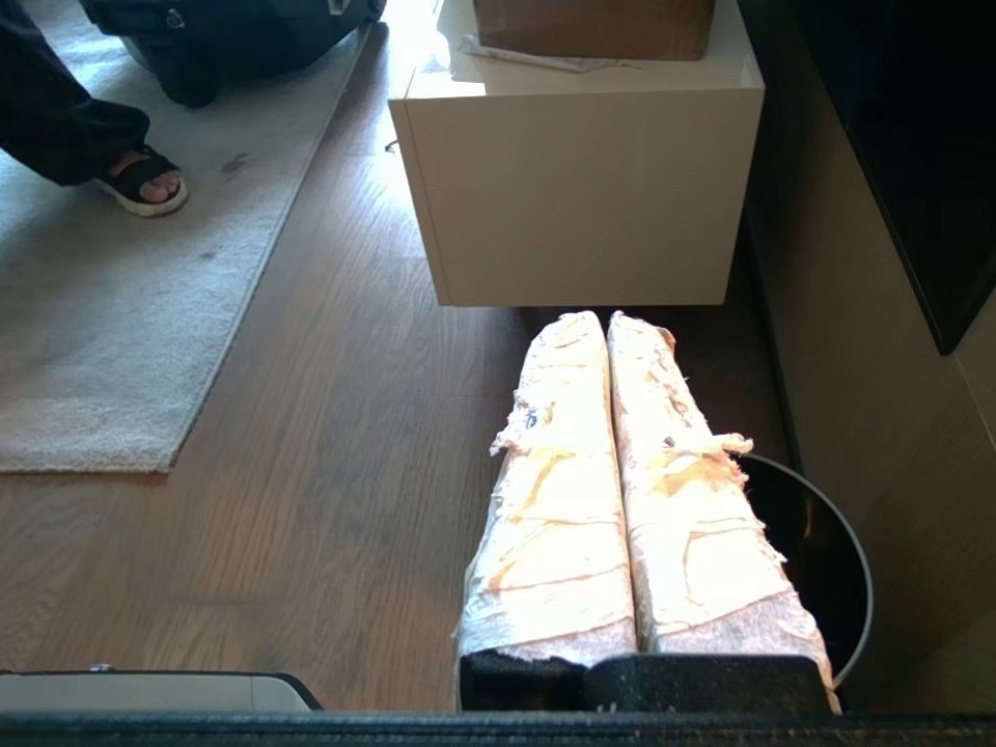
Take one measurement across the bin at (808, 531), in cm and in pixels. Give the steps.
Actual size: about 14.8 cm
Edges: (777, 463), (864, 651)
Size in pixels = sqrt((864 - 777)^2 + (651 - 463)^2) = 207 px
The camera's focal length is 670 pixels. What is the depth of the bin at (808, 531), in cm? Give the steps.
Depth = focal length * actual size / size in pixels = 670 * 14.8 / 207 = 47.9 cm
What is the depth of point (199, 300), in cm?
111.6
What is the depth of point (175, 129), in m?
1.463
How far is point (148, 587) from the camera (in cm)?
80.1
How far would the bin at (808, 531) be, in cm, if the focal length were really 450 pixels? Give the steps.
Depth = focal length * actual size / size in pixels = 450 * 14.8 / 207 = 32.2 cm
